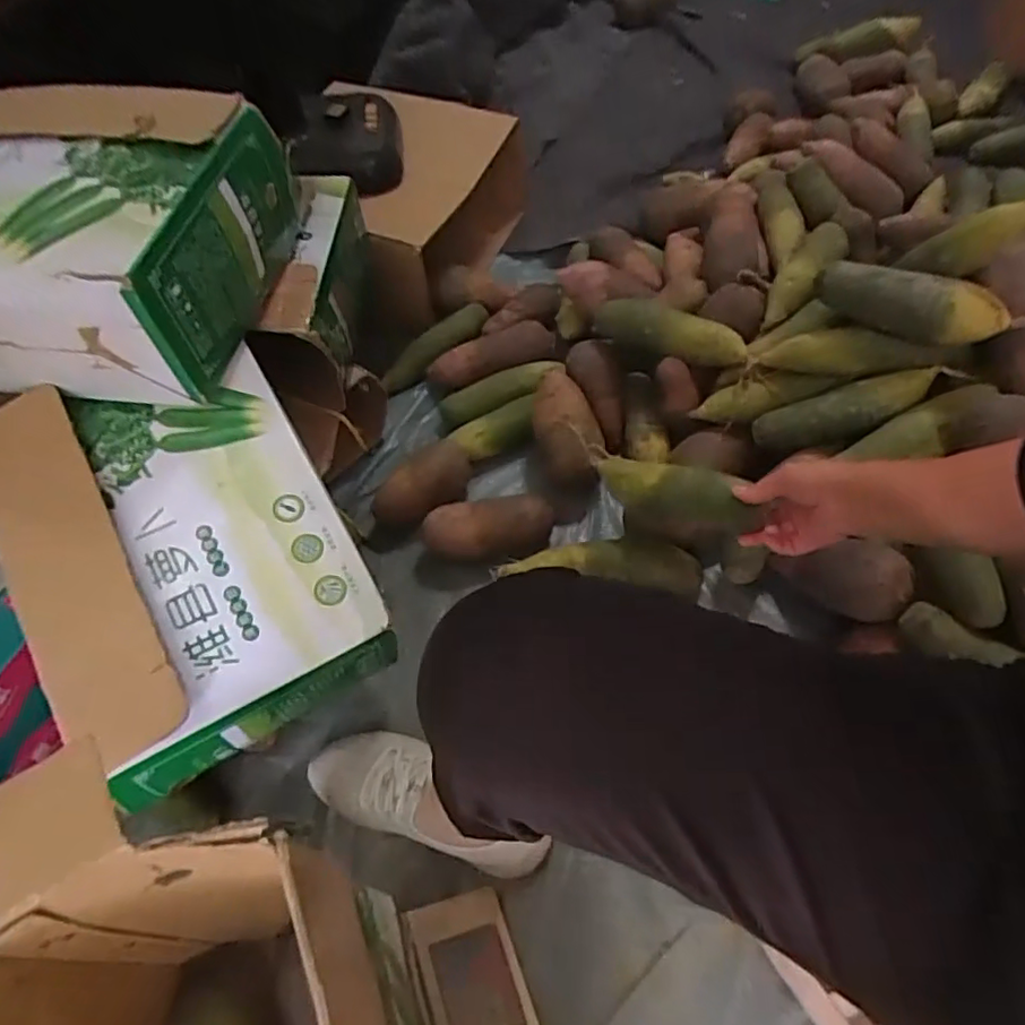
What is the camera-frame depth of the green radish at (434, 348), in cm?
97.3
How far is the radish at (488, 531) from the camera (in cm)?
79.2
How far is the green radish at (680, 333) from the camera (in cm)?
83.7
